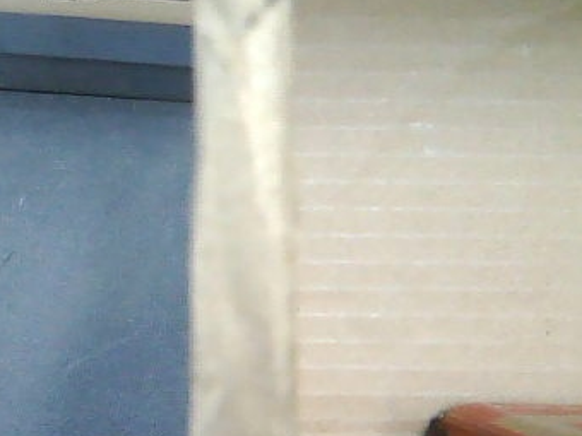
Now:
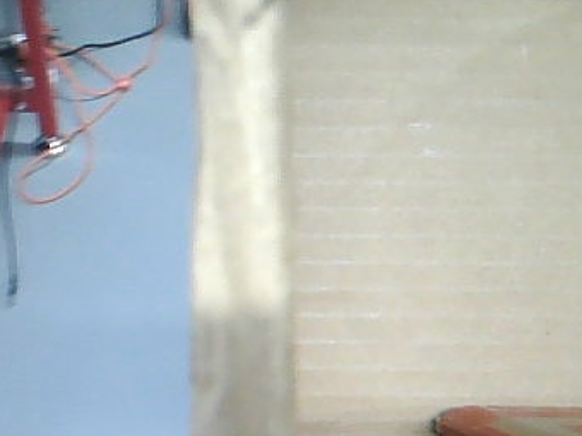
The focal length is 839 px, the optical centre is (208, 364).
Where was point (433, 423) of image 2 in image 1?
[436, 421]
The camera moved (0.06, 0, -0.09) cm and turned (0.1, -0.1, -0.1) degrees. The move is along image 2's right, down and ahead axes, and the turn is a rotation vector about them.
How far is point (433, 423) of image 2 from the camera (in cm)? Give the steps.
Same point in image 1: (436, 421)
Lens distortion: small
With the camera's turn undone = (436, 421) rotated by (-0.1, 0.1, 0.1) degrees = (437, 423)
Parallax in x = 437 - 433 = 4 px, too small to triangulate
Estimated depth ≈ 25.9 cm
